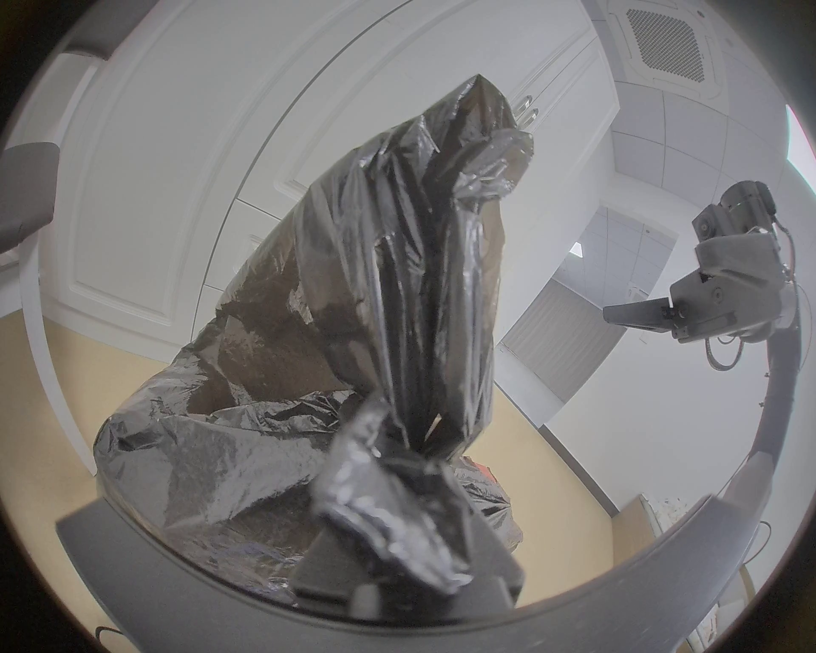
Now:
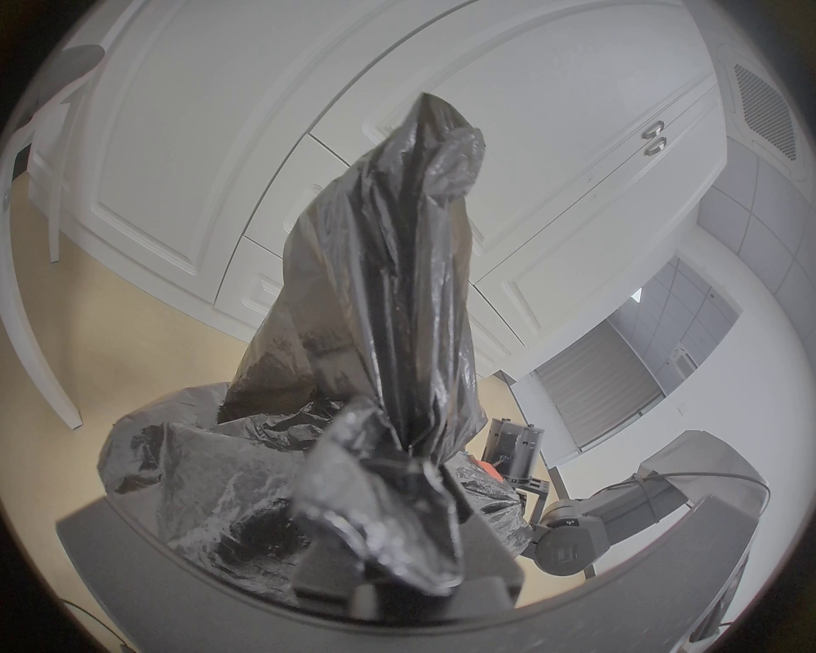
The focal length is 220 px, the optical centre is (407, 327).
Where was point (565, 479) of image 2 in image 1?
[557, 435]
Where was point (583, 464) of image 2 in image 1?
[568, 414]
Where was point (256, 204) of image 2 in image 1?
[210, 258]
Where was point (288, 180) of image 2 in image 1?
[230, 235]
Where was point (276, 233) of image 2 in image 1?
[229, 277]
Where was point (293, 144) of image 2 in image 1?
[228, 209]
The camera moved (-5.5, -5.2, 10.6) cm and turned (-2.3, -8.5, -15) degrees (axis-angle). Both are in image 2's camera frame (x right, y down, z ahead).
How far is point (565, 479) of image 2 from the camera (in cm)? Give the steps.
Match in image 1: (557, 435)
Lens distortion: too large to triangulate
Depth by eye ≈ 140.2 cm
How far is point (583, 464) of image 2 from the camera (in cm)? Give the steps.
Match in image 1: (568, 414)
Lens distortion: too large to triangulate
Depth by eye ≈ 138.1 cm
